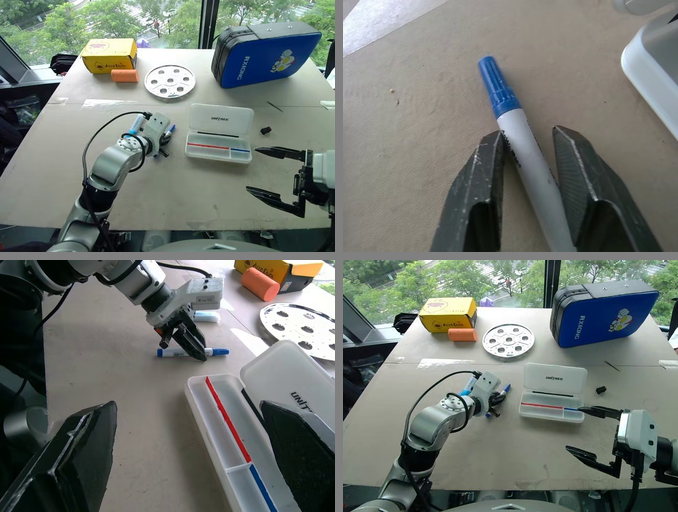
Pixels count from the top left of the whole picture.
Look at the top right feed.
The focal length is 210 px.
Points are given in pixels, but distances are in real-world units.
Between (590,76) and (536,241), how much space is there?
0.285 feet

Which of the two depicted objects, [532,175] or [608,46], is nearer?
[532,175]

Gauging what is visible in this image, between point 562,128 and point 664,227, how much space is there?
5.8 centimetres

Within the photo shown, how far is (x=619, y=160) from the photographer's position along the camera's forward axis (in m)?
0.094

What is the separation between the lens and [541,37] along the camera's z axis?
0.412 ft

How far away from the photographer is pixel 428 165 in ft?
0.331

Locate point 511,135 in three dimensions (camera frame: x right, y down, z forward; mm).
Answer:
(1, 4, 104)

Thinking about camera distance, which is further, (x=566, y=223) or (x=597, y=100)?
(x=597, y=100)

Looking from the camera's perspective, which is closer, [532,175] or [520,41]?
[532,175]

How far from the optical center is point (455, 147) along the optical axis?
0.338 ft

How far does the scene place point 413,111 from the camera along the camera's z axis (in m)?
0.113

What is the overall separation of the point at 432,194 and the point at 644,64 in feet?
0.379

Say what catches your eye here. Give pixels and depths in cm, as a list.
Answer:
- blue-capped marker [521,157]: 9.8 cm

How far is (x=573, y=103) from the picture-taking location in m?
0.108

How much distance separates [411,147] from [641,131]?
11.4 cm

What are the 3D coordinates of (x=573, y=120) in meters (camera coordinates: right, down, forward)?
(0.032, -0.004, 0.104)

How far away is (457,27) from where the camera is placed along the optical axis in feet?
0.436

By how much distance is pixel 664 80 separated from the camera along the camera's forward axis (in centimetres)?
9.1
